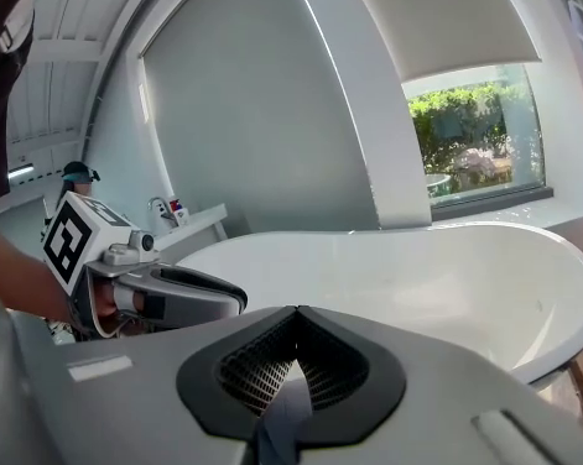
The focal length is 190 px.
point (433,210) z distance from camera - 0.826 m
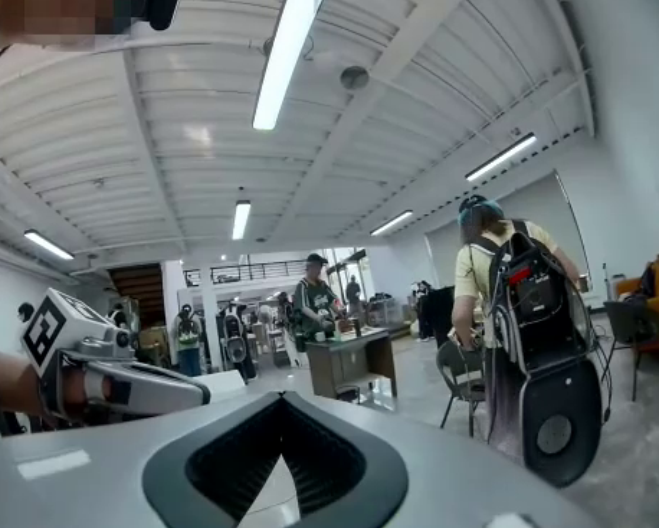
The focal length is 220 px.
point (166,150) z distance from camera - 1.671 m
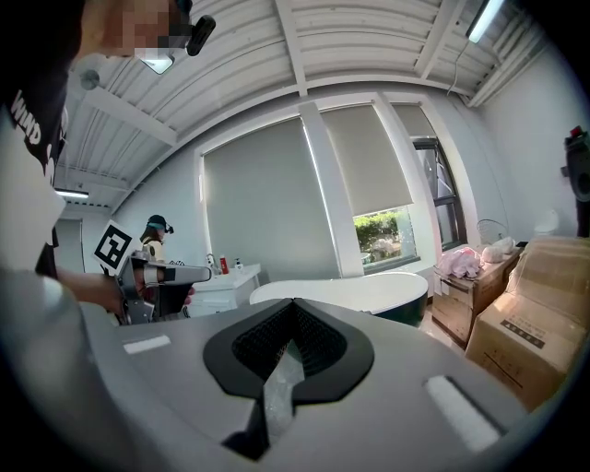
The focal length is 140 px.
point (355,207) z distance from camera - 1.371 m
